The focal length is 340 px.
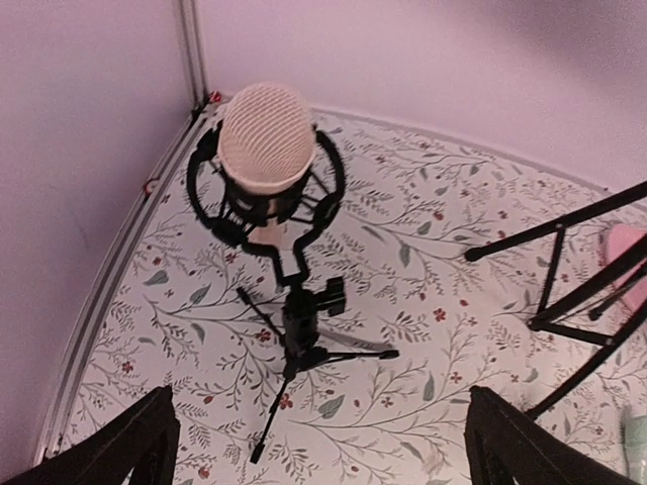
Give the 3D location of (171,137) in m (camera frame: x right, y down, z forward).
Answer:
(-0.267, -0.179, 0.561)

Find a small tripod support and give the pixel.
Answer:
[301, 333]

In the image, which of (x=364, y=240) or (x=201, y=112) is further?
(x=201, y=112)

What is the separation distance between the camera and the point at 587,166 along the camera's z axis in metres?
0.542

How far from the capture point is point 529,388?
0.346m

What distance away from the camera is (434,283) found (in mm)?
416

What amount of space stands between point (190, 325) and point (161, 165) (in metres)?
0.296

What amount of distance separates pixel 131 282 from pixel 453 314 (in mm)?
400

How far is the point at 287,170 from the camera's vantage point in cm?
16.2

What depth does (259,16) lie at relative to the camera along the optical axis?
46.2 centimetres

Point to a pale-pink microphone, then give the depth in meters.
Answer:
(266, 136), 0.148 meters

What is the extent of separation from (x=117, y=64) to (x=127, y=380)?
0.396 m

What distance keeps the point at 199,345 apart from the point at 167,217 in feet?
0.603

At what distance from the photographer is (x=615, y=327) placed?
39.2 centimetres

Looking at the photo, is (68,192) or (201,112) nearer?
(68,192)

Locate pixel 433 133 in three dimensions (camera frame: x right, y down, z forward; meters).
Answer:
(0.201, -0.186, 0.573)

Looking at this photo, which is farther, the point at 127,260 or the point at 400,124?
the point at 400,124

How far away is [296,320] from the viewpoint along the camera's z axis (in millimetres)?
189

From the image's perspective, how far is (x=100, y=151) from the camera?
0.385 meters
